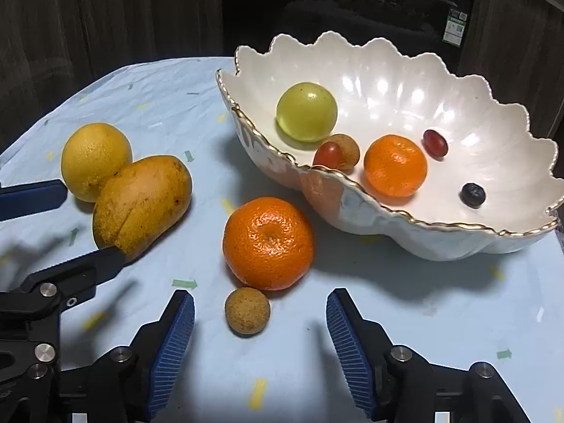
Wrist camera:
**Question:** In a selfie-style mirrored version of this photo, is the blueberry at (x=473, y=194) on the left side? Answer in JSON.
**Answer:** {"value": "yes"}

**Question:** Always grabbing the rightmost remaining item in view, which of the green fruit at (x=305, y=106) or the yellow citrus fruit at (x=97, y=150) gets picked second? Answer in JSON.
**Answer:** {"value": "the yellow citrus fruit"}

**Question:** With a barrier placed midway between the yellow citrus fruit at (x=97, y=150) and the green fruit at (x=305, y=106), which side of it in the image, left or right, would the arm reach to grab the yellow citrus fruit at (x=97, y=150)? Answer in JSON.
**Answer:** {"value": "left"}

